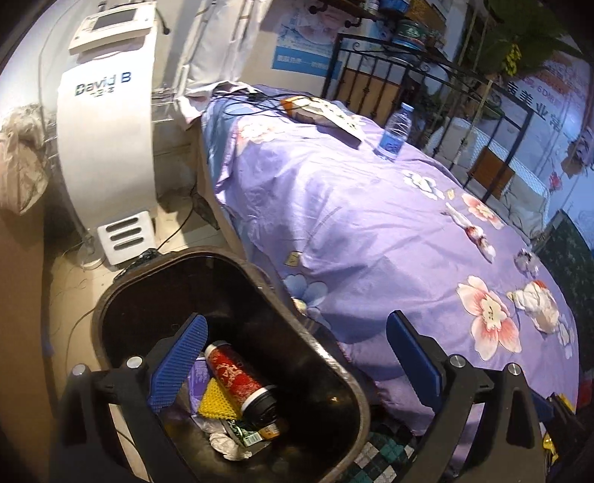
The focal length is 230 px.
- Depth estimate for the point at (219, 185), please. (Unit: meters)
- 0.555m.
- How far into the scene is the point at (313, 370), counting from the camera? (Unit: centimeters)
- 22.9cm.
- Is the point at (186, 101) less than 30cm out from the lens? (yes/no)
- No.
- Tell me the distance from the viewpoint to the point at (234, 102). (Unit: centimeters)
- 66.6cm.
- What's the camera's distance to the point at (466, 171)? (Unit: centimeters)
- 152.3cm.
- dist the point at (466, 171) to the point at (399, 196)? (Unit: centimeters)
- 173.9cm.
